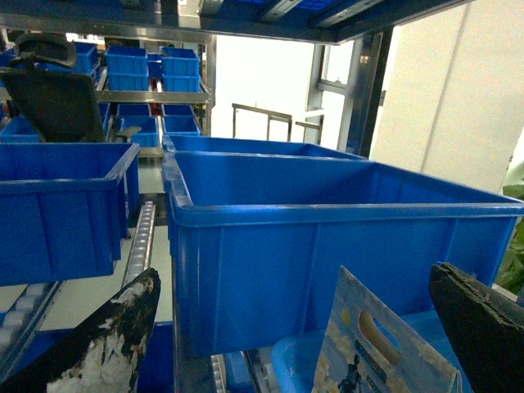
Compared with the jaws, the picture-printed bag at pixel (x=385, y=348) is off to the right.
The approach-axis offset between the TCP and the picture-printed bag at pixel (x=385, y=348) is 6.7 cm.
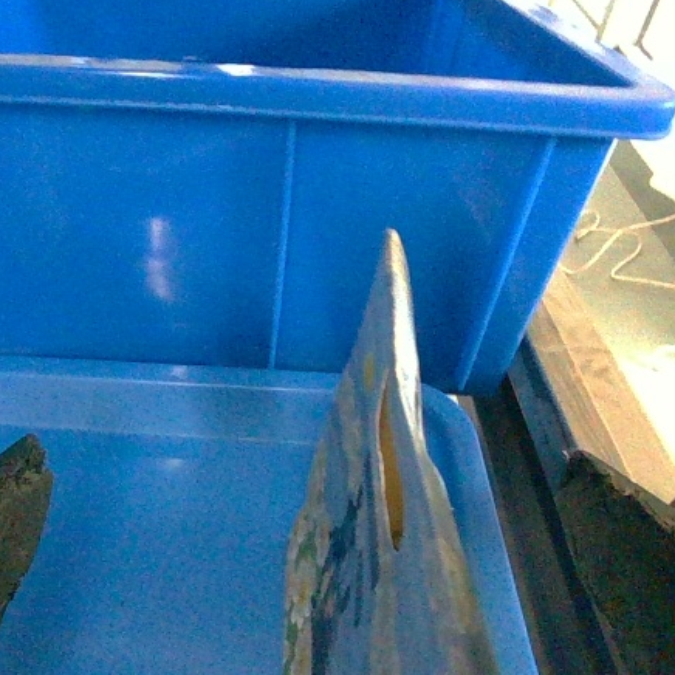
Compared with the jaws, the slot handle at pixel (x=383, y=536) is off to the right.
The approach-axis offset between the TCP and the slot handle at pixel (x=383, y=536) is 1.3 cm.
